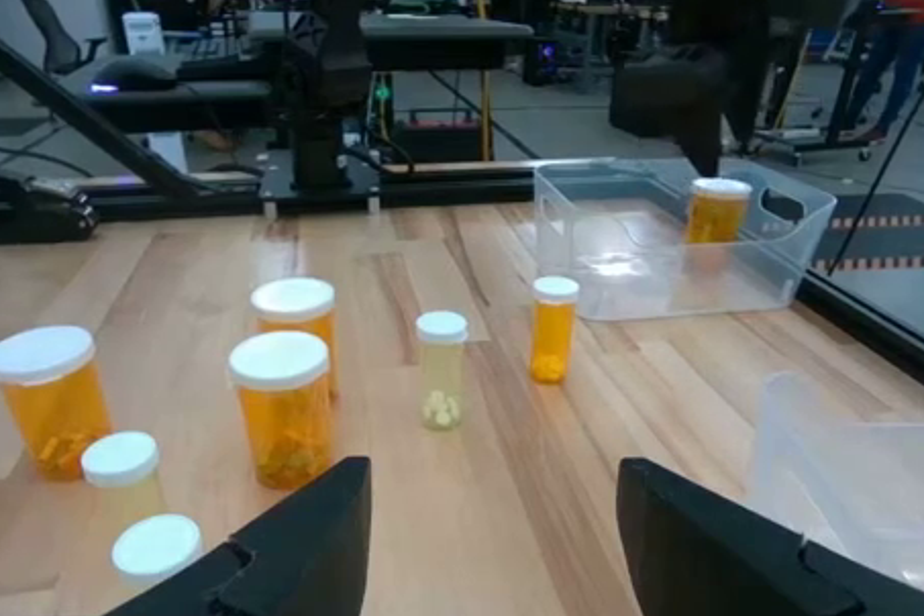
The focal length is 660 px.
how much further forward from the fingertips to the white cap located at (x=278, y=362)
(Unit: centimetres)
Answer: About 19.0 centimetres.
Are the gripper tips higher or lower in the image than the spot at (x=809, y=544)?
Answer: Higher.
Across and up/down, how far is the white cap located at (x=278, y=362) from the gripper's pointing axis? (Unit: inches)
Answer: Left 3.4 inches, down 1.9 inches.
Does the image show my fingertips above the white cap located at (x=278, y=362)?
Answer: No.
